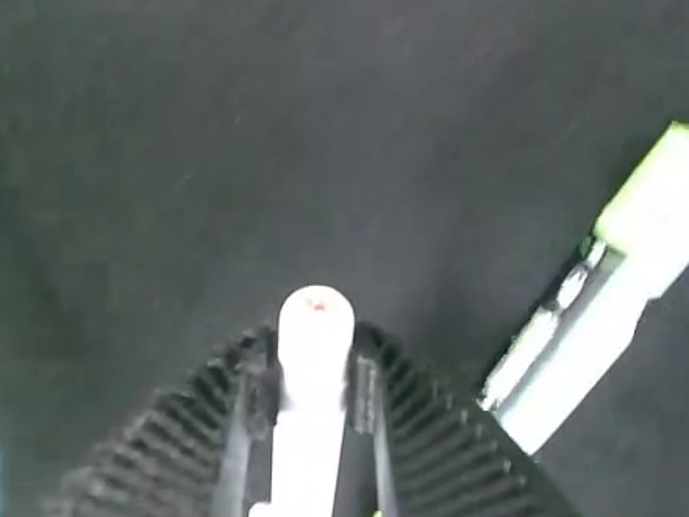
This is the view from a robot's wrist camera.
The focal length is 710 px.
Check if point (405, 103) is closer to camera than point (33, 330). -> yes
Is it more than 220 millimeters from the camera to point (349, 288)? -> no
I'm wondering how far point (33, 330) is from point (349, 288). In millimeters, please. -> Point (33, 330) lies at a distance from point (349, 288) of about 82 millimeters.
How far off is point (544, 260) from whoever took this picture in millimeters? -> In camera coordinates, point (544, 260) has a depth of 162 millimeters.
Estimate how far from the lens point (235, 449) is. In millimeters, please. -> From where the picture was taken, point (235, 449) is about 104 millimeters away.
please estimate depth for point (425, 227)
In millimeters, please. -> The camera's distance to point (425, 227) comes out to 160 millimeters.
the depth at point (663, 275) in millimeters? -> The camera's distance to point (663, 275) comes out to 153 millimeters.
